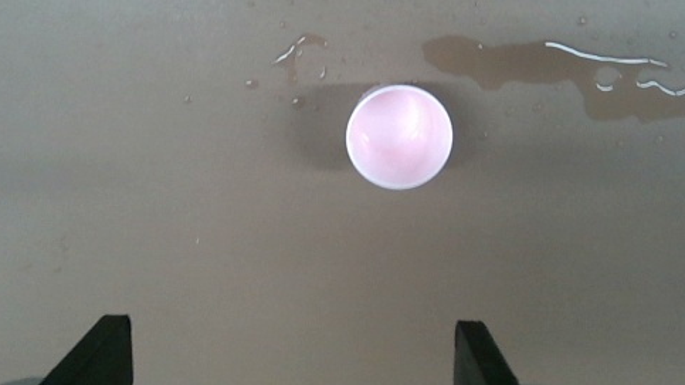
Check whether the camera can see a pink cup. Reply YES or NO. YES
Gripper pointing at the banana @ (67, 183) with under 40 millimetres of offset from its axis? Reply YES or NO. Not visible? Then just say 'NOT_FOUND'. NOT_FOUND
